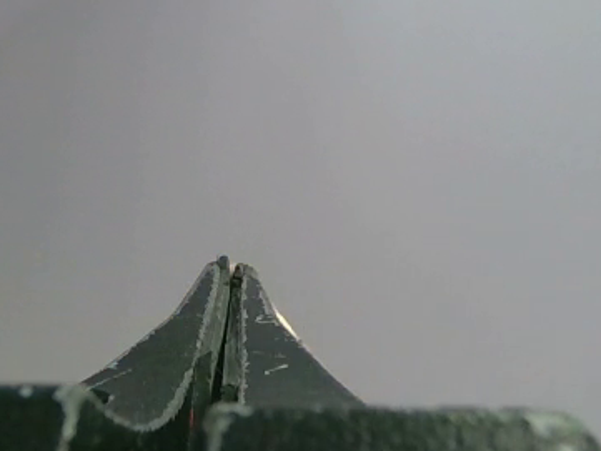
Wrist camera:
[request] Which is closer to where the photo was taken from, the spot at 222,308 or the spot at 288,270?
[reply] The spot at 222,308
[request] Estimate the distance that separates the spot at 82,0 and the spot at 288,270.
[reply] Approximately 14.7 in
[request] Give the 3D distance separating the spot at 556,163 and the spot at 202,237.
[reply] Approximately 15.7 in
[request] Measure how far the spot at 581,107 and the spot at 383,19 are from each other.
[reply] Approximately 9.1 in
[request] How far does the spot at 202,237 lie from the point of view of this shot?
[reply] Approximately 29.0 in
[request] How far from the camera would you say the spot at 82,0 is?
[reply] Approximately 26.6 in
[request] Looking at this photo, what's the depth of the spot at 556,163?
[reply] Approximately 28.4 in
